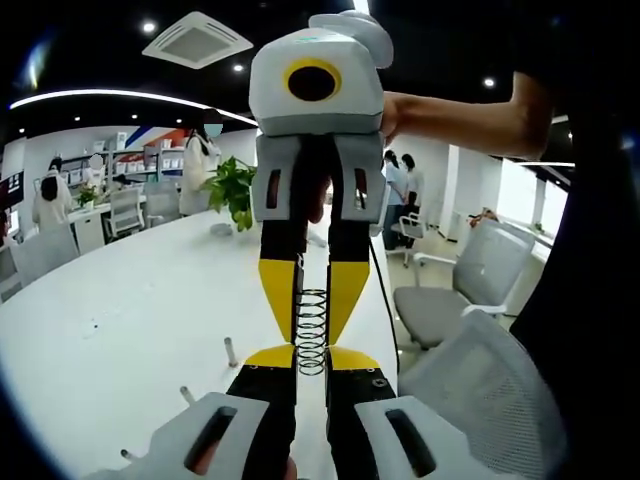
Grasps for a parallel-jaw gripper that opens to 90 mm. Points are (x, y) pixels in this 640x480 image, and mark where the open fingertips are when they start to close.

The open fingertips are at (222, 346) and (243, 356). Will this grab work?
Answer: Yes

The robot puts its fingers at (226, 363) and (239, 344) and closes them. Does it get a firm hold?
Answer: Yes

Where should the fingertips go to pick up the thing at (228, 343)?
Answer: [[225, 365], [235, 341]]

